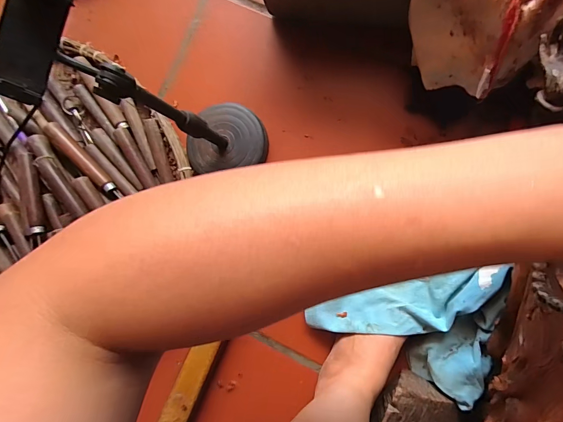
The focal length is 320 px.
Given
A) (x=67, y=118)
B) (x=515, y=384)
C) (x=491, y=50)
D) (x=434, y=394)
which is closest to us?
(x=515, y=384)

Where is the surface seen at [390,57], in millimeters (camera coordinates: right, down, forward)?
(145, -201, 420)

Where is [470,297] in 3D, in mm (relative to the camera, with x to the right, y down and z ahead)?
(205, 94, 332)

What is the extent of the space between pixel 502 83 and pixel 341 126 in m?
0.188

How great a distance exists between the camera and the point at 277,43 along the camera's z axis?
1.491 feet

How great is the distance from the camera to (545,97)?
24.3 centimetres

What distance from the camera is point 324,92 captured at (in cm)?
43.7

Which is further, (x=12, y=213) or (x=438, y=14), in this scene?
(x=12, y=213)

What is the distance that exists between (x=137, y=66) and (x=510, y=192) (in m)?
0.660

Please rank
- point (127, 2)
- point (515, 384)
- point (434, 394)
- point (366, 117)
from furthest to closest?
1. point (127, 2)
2. point (366, 117)
3. point (434, 394)
4. point (515, 384)

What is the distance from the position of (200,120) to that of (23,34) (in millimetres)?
162

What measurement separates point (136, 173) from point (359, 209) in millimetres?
428

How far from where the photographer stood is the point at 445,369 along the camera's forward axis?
14.19 inches

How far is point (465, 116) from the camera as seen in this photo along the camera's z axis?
0.398 m

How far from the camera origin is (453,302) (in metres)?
0.341

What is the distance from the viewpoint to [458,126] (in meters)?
0.406

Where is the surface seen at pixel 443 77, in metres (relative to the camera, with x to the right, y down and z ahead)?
(0.183, -0.149, 0.352)

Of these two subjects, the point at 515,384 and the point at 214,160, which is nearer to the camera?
the point at 515,384

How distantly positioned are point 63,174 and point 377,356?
0.463 m

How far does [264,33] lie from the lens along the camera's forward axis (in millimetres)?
456

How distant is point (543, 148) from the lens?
4.27 inches

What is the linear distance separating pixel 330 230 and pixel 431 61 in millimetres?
328

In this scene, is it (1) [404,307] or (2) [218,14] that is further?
(2) [218,14]
